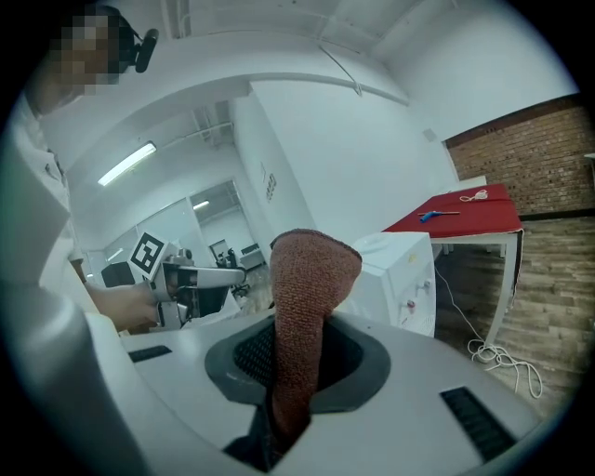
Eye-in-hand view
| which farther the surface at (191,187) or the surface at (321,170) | the surface at (191,187) |
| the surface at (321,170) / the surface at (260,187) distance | 112 centimetres |
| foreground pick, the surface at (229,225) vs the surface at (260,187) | the surface at (260,187) |
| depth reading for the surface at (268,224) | 239 centimetres |
